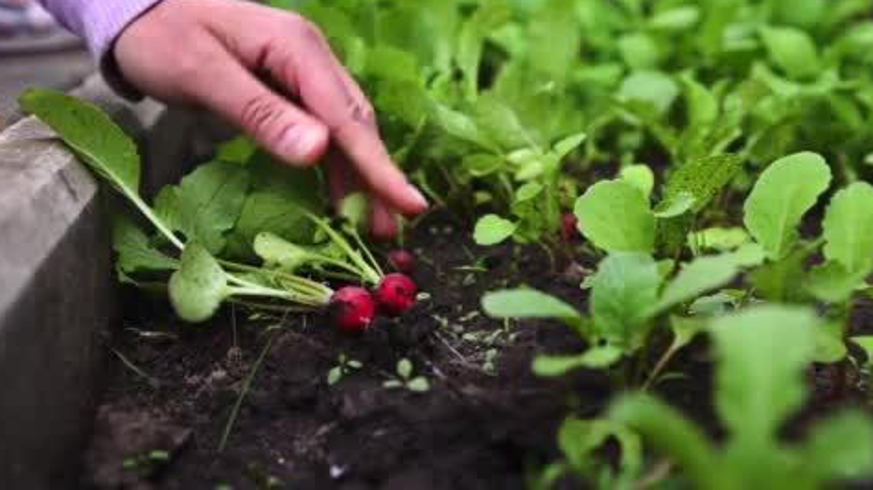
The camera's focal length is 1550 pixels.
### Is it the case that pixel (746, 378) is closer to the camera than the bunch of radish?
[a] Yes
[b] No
a

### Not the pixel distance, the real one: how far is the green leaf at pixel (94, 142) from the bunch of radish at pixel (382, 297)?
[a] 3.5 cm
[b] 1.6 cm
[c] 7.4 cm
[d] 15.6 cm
d

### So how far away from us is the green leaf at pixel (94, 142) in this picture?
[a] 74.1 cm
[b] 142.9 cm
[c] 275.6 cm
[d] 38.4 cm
a

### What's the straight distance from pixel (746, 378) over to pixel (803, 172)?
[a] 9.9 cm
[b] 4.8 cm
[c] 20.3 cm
c

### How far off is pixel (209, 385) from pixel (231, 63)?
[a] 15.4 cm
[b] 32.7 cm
a

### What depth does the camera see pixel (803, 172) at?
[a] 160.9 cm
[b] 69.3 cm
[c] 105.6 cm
b

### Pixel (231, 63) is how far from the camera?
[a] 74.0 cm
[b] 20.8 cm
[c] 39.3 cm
a

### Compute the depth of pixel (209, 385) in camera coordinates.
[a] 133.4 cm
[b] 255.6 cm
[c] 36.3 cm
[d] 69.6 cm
d

